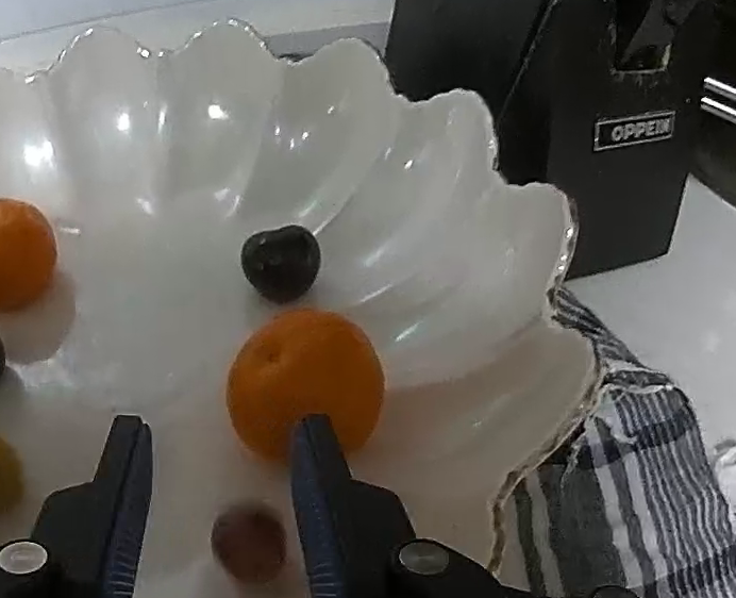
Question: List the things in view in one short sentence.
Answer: Orange fruits, small dark round items and a partly visible yellowish item are in a white dish, with a striped cloth, a black holder and gripper jaws also in view.

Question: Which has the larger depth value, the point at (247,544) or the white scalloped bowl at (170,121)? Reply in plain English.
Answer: The white scalloped bowl is more distant.

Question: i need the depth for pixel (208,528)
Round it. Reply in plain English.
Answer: Depth: 18 centimeters.

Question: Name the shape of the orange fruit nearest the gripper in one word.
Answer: Round

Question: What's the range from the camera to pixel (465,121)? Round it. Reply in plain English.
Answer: It's 23 centimeters away.

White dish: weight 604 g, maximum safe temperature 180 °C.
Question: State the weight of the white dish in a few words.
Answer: 604 g

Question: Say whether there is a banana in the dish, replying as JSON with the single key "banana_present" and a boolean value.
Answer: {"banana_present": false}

